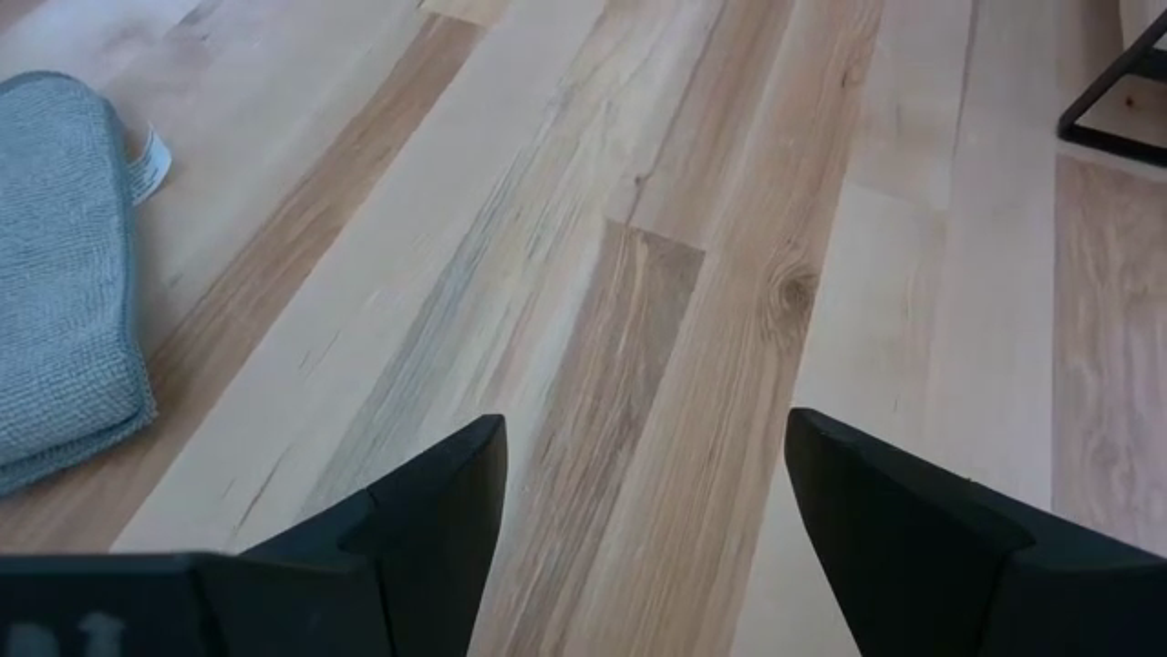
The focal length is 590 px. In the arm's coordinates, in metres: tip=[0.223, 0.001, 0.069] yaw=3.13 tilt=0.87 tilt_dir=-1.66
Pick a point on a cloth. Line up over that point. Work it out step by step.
Cloth: at (64, 274)
Going straight down, the gripper lands at: (600, 528)
Gap right in the image ≈ -0.177 m
Gap up in the image ≈ 0.075 m
Image right, in the arm's axes = (cos(yaw), sin(yaw)) = (cos(3.13), sin(3.13)) = (-1.000, 0.012)
Image up, in the arm's axes = (-sin(yaw), cos(yaw)) = (-0.012, -1.000)
Move = gap right * image right + gap up * image up = -0.177 * (-1.000, 0.012) + 0.075 * (-0.012, -1.000) = (0.176, -0.077) m
Target = tip + move = (0.223, 0.001) + (0.176, -0.077) = (0.399, -0.076) m
Distance to move = sqrt(0.176^2 + (-0.077)^2) = 0.192 m
Lined up before moving (within 0.02 m)? 0.192 >= 0.02, so no
